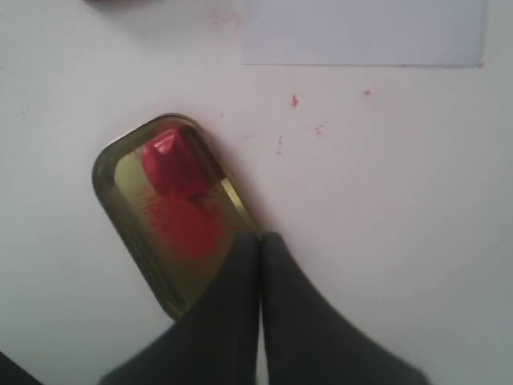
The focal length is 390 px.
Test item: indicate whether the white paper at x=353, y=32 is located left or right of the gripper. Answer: right
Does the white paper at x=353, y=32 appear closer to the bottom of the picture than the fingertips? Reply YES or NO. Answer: NO
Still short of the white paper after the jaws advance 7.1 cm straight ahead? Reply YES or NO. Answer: YES
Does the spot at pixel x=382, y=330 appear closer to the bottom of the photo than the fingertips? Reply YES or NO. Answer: YES
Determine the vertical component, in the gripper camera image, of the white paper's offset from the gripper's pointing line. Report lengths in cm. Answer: 6.9 cm up
